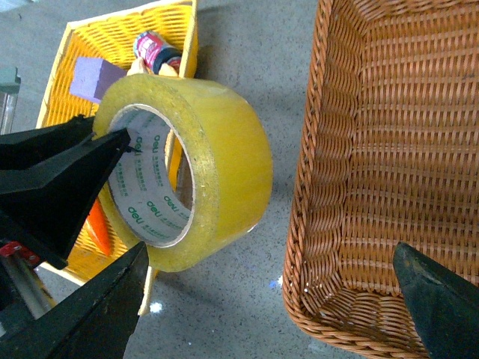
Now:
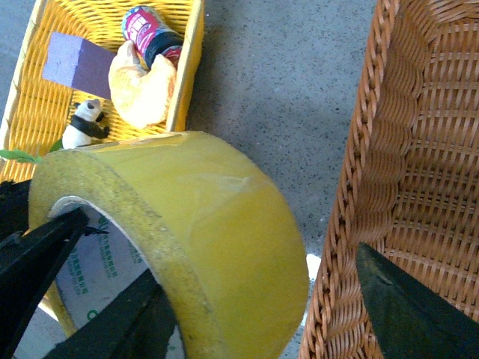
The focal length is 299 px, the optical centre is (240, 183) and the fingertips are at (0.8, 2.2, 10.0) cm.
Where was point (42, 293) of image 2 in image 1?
[104, 182]
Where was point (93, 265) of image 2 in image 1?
[131, 179]
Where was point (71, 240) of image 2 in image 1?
[120, 150]
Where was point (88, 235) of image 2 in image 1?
[129, 152]
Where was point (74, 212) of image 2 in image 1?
[122, 130]
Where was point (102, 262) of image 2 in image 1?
[136, 179]
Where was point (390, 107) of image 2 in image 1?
[335, 78]
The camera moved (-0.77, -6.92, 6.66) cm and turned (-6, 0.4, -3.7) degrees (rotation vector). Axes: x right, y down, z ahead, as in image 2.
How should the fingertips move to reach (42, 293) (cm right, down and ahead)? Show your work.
In image 1: (104, 182)
Lens distortion: small
Corrected for the turn = (104, 182) rotated by (6, -0.4, 3.7) degrees = (102, 142)
Disparity in y = 142 - 293 = -151 px
Pixels from centre = 142 - 183 = -41 px
Depth = (focal length * move down - pixels from centre * move ahead) / disparity = (299 * (-6.92) - (-41) * 6.66) / (-151) = (-2069.08 - (-273.06)) / (-151) = -1796.02 / (-151) = 11.9 cm
Right of the camera ~ -8.0 cm
Down from the camera ~ 4.5 cm
From the fingertips = (right, down, depth) - fingertips = (-8.0, 4.5, 11.9) - (0.8, 2.2, 10.0) = (-8.8, 2.3, 1.9) cm
Would closing now pinch that exact spot? no
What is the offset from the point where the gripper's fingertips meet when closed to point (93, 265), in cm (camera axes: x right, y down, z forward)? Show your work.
In image 1: (131, 179)
Lens distortion: small
Corrected for the turn = (131, 179) rotated by (6, -0.4, 3.7) degrees = (129, 140)
Disparity in y = 140 - 265 = -125 px
Pixels from centre = 140 - 183 = -43 px
Depth = (focal length * move down - pixels from centre * move ahead) / disparity = (299 * (-6.92) - (-43) * 6.66) / (-125) = (-2069.08 - (-286.38)) / (-125) = -1782.7 / (-125) = 14.3 cm
Right of the camera = (x - centre x) * depth / focal length = (93 - 240) * 14.3 / 299 = -7.0 cm
Down from the camera = (y - centre y) * depth / focal length = (265 - 183) * 14.3 / 299 = 3.9 cm
From the fingertips = (right, down, depth) - fingertips = (-7.0, 3.9, 14.3) - (0.8, 2.2, 10.0) = (-7.8, 1.7, 4.3) cm
Would closing now pinch that exact spot? no
